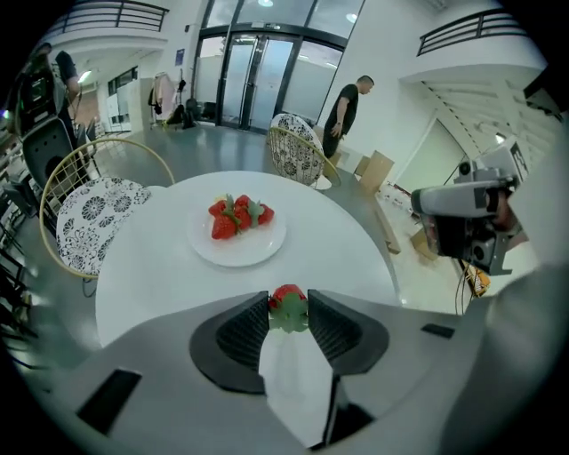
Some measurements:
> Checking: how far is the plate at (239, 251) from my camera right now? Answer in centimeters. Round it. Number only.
18
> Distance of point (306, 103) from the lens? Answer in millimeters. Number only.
2405
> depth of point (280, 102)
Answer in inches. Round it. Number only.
97
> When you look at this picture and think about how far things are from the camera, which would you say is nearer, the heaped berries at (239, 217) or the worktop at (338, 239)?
heaped berries
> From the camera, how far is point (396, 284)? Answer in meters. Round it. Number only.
1.34
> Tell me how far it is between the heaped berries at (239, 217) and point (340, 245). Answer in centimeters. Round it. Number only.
19
